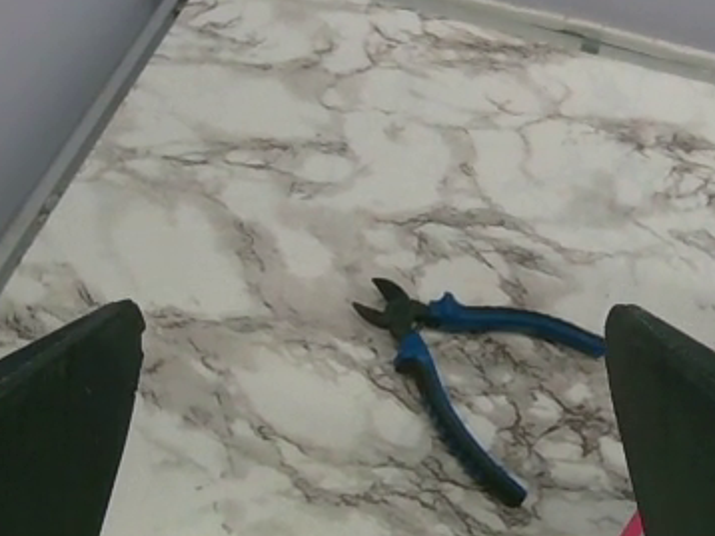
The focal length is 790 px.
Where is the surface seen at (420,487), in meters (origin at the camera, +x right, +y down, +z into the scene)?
(0.035, 0.118, 0.429)

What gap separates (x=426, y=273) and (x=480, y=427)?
105 millimetres

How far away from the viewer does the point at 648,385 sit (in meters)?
0.125

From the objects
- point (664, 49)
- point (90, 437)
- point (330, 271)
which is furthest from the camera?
point (664, 49)

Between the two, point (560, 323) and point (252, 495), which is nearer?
point (252, 495)

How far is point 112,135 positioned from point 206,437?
0.759ft

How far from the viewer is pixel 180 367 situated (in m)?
0.459

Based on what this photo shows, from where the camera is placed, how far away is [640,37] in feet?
2.101

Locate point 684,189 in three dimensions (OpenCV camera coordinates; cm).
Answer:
(23.8, -5.7, 55.3)

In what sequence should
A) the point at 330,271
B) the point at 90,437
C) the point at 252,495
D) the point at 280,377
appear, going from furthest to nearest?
1. the point at 330,271
2. the point at 280,377
3. the point at 252,495
4. the point at 90,437

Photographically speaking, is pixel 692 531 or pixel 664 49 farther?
pixel 664 49

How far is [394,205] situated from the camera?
52.9cm

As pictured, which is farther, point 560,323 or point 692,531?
point 560,323

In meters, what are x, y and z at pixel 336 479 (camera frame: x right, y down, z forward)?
(-0.011, 0.113, 0.429)

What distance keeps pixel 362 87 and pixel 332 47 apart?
4.8 cm

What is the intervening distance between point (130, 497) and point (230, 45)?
344mm

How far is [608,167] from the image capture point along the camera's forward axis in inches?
22.06

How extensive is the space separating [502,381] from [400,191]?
0.150 meters

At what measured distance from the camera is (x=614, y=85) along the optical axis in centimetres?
60.8

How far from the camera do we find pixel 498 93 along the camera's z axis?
1.946ft

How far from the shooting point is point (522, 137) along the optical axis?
571 mm

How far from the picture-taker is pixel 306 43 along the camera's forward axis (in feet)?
2.001

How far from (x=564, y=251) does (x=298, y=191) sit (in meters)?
0.183
